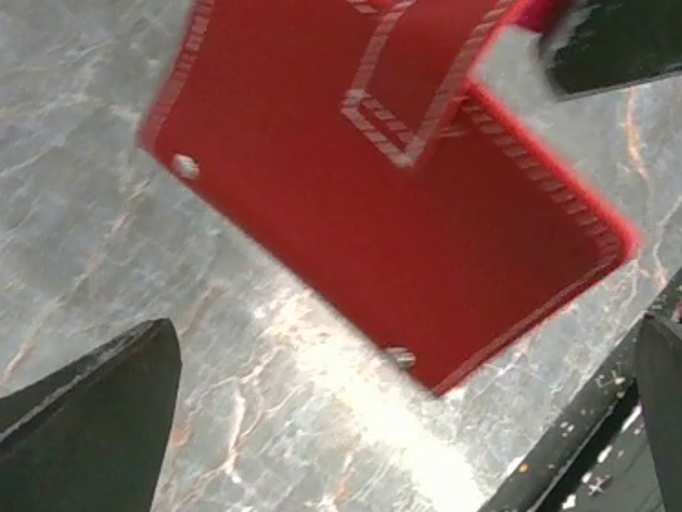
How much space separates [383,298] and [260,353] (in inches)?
7.18

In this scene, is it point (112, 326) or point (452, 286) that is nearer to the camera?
point (452, 286)

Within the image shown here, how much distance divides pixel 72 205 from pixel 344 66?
220mm

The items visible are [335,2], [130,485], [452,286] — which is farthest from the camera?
[452,286]

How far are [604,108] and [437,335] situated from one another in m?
0.30

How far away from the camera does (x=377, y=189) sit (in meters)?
0.17

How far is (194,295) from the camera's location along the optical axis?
0.36m

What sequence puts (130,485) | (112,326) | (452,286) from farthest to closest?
1. (112,326)
2. (452,286)
3. (130,485)

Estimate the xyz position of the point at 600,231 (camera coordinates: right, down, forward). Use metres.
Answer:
(0.049, -0.005, 0.144)

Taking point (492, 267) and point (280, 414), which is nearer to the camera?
point (492, 267)

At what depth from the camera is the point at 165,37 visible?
363 millimetres

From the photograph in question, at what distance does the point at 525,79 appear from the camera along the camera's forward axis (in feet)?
1.40

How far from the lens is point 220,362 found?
360mm

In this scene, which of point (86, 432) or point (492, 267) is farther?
point (492, 267)

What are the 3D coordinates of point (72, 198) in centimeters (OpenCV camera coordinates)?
(-11.2, -2.4, 34.5)

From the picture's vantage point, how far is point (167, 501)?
0.35 m

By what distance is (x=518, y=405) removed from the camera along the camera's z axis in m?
0.41

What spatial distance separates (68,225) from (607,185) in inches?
11.20

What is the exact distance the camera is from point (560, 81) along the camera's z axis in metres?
0.13

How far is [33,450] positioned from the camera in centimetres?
9.6

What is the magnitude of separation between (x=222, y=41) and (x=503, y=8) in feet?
0.24

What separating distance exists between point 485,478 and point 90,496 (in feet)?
1.04

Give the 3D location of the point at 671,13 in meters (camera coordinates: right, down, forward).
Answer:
(0.051, -0.038, 0.117)
